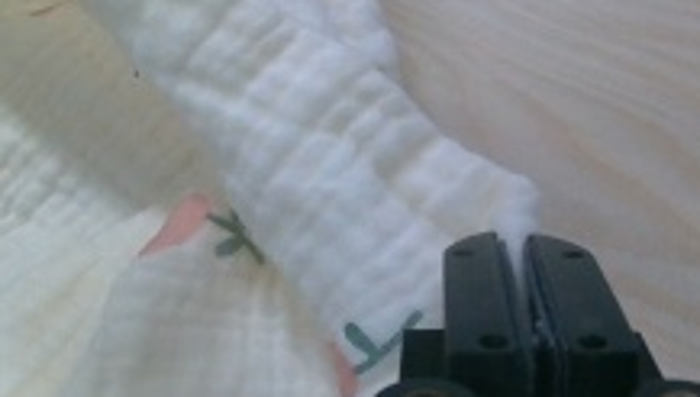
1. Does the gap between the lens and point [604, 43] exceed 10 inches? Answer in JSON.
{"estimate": false}
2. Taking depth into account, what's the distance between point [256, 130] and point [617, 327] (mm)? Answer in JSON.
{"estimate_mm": 100}
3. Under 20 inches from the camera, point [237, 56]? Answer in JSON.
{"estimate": true}
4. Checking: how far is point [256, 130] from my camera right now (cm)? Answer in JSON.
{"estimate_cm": 15.7}
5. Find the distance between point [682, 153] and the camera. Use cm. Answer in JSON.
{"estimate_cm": 16.0}
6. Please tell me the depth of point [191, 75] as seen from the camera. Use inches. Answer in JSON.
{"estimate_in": 6.7}
